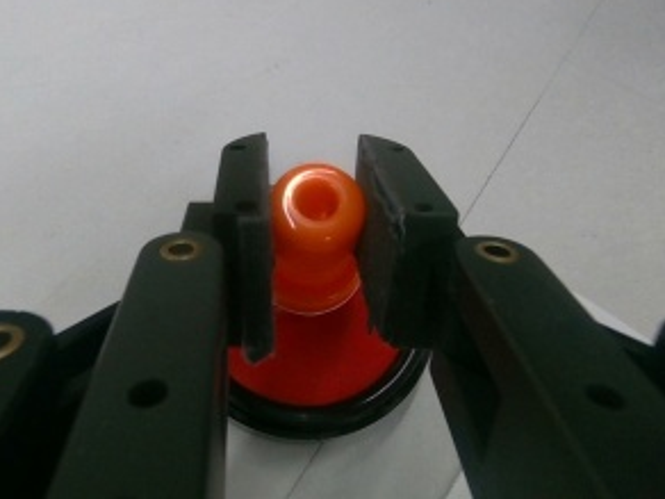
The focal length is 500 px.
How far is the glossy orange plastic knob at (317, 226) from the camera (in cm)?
10.5
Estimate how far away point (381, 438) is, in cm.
12.0
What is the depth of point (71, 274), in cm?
13.6
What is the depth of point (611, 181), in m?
0.167
